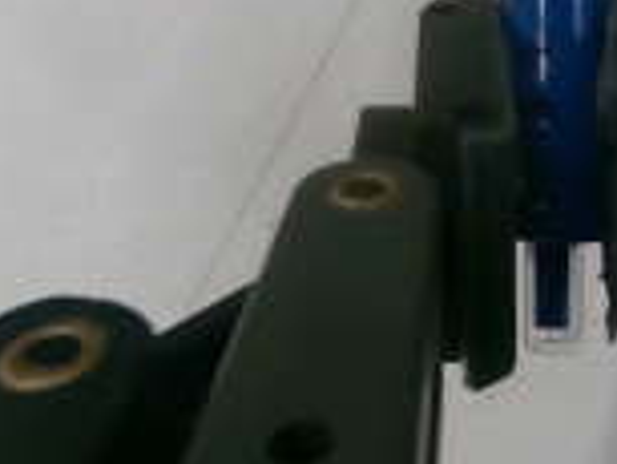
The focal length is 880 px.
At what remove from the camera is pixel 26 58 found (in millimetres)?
230

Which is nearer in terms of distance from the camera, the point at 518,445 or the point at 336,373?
the point at 336,373

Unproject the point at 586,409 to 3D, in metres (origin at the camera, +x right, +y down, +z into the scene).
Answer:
(0.047, 0.030, 0.146)

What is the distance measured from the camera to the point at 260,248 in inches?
7.23

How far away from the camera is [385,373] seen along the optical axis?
0.059m

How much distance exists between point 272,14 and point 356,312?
0.151 m

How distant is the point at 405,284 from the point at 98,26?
177 mm

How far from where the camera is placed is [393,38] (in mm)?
189

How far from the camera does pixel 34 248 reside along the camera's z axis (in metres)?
0.207

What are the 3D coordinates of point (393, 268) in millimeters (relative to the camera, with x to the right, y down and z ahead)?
(7, 3, 69)

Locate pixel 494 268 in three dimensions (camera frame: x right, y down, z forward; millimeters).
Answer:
(17, 3, 80)

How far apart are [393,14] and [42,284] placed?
9.5cm

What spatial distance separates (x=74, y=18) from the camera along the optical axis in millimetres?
228

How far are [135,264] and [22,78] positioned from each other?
0.064 meters

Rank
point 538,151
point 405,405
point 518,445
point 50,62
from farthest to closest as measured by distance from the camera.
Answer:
point 50,62 > point 518,445 > point 538,151 > point 405,405

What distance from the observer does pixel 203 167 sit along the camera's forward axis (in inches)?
7.74

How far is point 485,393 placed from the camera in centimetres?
15.5

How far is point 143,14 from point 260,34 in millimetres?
34

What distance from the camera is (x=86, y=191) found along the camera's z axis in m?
0.207

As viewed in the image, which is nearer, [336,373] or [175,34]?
[336,373]

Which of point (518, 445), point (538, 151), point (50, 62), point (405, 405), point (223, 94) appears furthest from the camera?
point (50, 62)

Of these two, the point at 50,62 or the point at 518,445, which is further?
the point at 50,62

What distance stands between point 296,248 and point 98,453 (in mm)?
21
